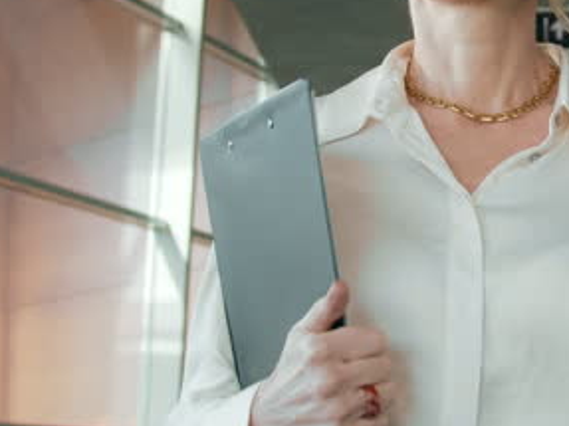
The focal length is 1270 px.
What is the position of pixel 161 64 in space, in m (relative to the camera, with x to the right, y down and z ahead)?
(-0.84, -1.04, 9.01)

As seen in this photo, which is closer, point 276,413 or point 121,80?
point 276,413

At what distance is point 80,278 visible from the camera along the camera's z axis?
831 centimetres

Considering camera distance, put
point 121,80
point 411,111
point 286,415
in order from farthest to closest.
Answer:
point 121,80 > point 411,111 > point 286,415

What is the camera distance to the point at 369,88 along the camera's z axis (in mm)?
1032

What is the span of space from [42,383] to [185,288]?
1.26m

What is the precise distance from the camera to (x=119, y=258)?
28.3ft

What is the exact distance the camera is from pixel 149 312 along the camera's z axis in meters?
8.81

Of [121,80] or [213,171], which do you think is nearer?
[213,171]

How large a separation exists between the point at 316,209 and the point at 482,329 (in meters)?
0.15

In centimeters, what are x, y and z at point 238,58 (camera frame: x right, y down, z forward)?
(-33, -114, 943)

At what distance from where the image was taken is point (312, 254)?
2.94 feet

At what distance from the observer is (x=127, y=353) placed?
28.7 feet

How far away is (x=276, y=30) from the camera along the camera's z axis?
8.78 m

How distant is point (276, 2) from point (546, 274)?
7502 mm

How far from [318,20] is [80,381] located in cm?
278

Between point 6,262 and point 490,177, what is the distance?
22.5 feet

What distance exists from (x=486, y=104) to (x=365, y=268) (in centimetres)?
18

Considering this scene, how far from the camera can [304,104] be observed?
89 cm

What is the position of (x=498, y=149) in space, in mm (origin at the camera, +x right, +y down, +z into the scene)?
(171, -50, 1007)

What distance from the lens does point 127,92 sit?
8.85 m

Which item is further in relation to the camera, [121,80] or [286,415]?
[121,80]

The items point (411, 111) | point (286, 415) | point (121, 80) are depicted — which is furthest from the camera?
point (121, 80)
